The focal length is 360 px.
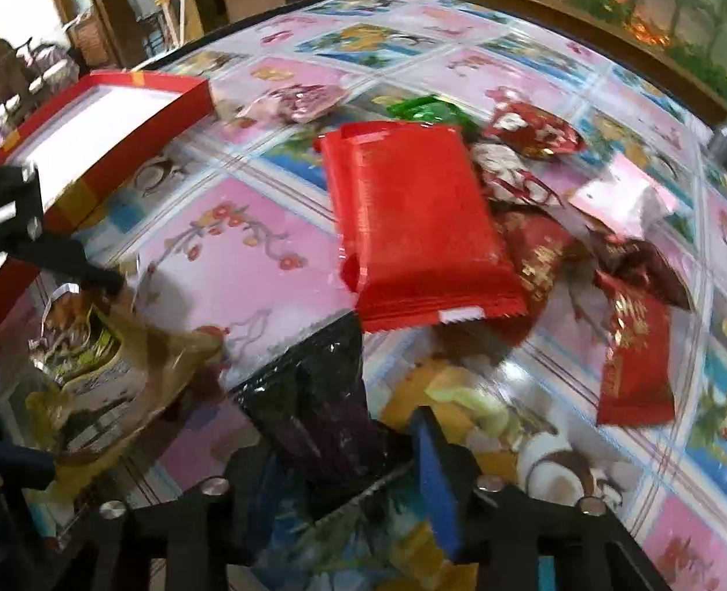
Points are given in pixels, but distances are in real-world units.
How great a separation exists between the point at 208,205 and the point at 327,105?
10.0 cm

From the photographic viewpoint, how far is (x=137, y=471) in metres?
0.111

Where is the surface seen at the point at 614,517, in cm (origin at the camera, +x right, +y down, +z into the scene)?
(6.0, 5.0, 5.6)

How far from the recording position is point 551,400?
126 mm

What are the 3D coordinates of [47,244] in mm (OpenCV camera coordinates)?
(-123, -24, 98)

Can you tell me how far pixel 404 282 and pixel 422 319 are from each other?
1.5 centimetres

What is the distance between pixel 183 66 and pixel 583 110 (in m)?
0.438

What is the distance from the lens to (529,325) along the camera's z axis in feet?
0.447

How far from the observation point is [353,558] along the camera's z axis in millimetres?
98

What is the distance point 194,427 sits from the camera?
0.401 ft

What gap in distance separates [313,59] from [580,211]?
10.83 inches

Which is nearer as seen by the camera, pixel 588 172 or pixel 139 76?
pixel 588 172

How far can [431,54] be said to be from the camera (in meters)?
0.297

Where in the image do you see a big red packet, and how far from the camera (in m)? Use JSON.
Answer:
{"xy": [416, 230], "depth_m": 0.133}

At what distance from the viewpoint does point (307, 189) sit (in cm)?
18.9

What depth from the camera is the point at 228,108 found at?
24.8 centimetres

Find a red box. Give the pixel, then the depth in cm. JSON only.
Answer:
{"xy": [149, 80], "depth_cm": 25.8}

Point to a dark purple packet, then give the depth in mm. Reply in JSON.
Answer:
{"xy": [311, 392], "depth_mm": 87}

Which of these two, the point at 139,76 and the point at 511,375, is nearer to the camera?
the point at 511,375

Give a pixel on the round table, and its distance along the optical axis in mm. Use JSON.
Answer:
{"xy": [236, 253], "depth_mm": 166}

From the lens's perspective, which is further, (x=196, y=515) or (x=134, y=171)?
(x=134, y=171)
